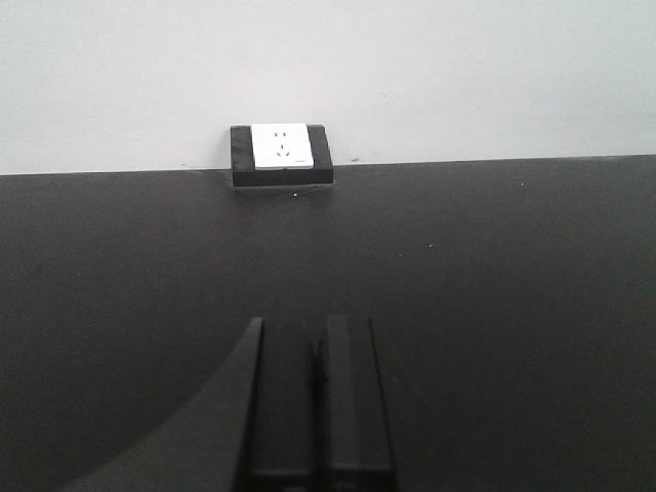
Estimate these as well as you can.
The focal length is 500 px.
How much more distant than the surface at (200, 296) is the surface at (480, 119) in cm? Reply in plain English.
Just about 38.0 centimeters.
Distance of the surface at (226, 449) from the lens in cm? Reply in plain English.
The camera is 7.3 centimeters from the surface at (226, 449).
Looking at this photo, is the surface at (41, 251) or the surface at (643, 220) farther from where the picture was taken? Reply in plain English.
My answer is the surface at (643, 220).
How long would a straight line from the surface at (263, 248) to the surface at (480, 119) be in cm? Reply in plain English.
It comes to 48.6 centimeters.
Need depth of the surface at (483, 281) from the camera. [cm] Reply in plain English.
It's 51.1 centimeters away.
